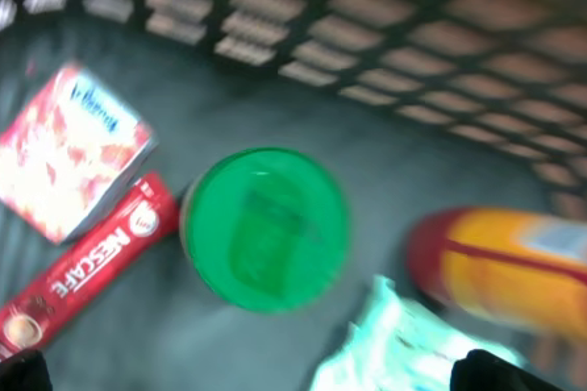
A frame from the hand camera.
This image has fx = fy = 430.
- To keep the part of the basket located at (517,70) in the shot while discarding one half, left or right, which half goes?
- Left.
- In a 180-degree rotated copy of this photo, is the gripper to the left of the green packet located at (381,381)?
- No.
